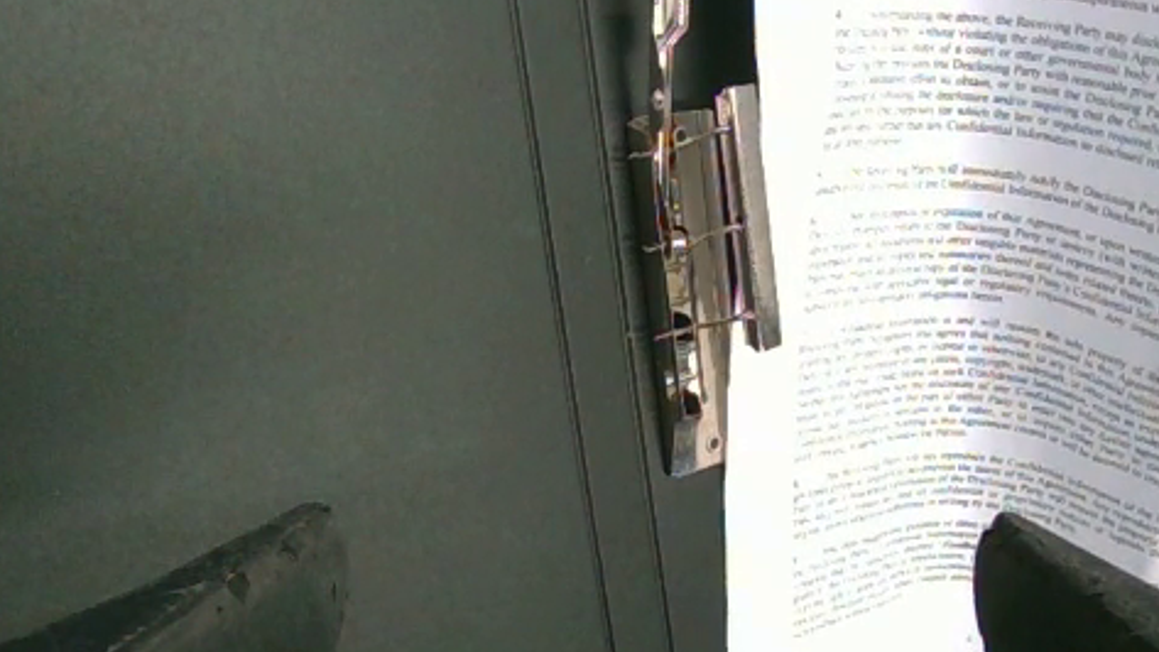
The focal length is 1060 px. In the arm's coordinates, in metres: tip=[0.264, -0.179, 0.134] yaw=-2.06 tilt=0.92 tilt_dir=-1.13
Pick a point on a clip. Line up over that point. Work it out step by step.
Clip: pixel (697, 145)
Going straight down, the gripper lands at: (339, 404)
Offset right in the image ≈ 0.091 m
Offset up in the image ≈ 0.060 m
Image right, in the arm's axes = (cos(yaw), sin(yaw)) = (cos(-2.06), sin(-2.06)) = (-0.470, -0.883)
Image up, in the arm's axes = (-sin(yaw), cos(yaw)) = (0.883, -0.470)
Move = offset right * image right + offset up * image up = 0.091 * (-0.470, -0.883) + 0.060 * (0.883, -0.470) = (0.010, -0.109) m
New position = tip + move = (0.264, -0.179) + (0.010, -0.109) = (0.274, -0.288) m
Distance to move = sqrt(0.010^2 + (-0.109)^2) = 0.109 m
Lined up before the move (within 0.02 m)? 0.109 >= 0.02, so no
